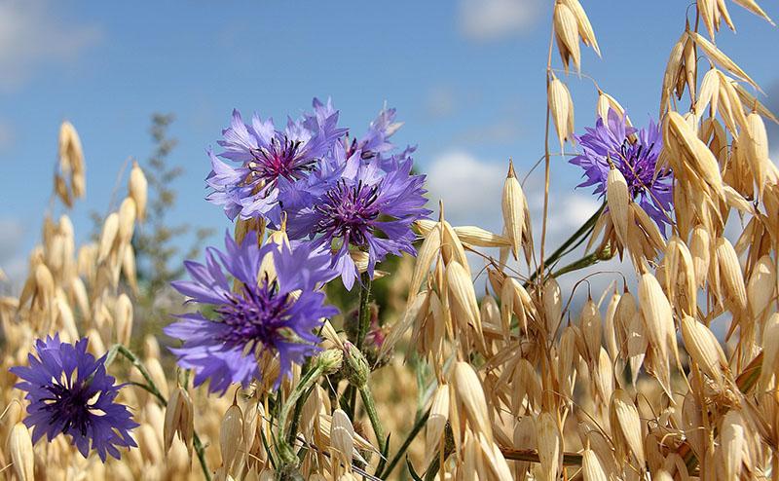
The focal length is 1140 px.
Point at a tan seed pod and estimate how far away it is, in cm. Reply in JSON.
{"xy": [513, 209], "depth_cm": 29.5}
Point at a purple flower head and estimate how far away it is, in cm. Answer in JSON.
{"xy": [250, 312], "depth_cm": 25.7}
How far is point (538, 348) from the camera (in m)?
0.297
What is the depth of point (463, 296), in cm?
26.9
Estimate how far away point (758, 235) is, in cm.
29.5
